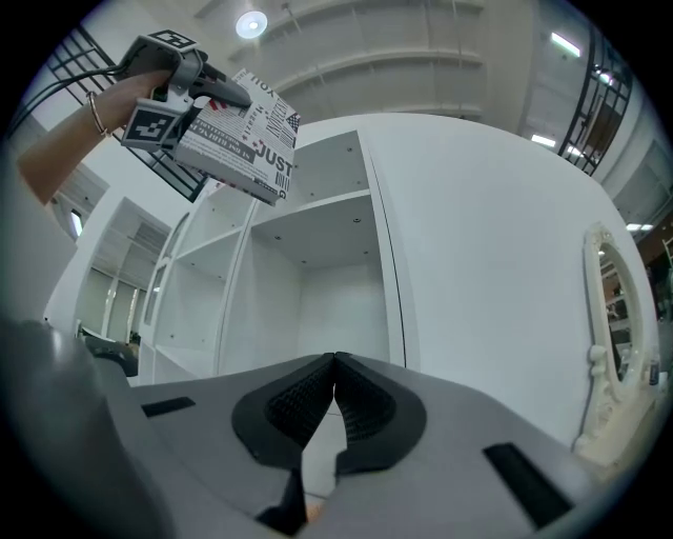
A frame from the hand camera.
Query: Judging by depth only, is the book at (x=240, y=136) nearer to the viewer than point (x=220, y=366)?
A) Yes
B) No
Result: A
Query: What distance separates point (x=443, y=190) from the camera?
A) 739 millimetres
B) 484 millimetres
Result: B
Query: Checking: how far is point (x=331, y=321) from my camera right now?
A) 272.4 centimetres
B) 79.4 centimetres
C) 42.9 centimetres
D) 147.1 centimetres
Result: C
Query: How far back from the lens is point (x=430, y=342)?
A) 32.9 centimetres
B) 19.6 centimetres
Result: A
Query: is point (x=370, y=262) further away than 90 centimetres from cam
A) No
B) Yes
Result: A
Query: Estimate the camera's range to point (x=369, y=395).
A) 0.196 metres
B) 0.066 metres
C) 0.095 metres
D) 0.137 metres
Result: B
